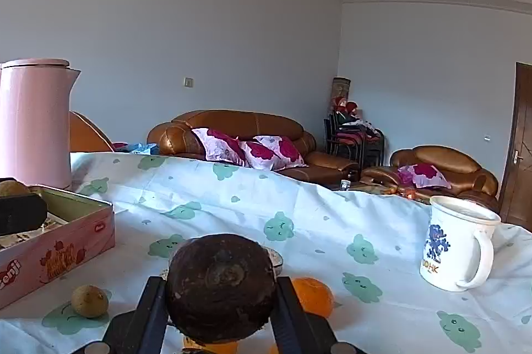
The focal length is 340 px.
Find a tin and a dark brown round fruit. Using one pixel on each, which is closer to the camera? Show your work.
Tin: at (37, 260), depth ≈ 26.3 cm
Dark brown round fruit: at (221, 296), depth ≈ 10.2 cm
Depths: 10.2 < 26.3
Answer: dark brown round fruit
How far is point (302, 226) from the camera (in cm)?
47.1
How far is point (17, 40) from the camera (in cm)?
200.3
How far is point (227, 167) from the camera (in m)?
0.555
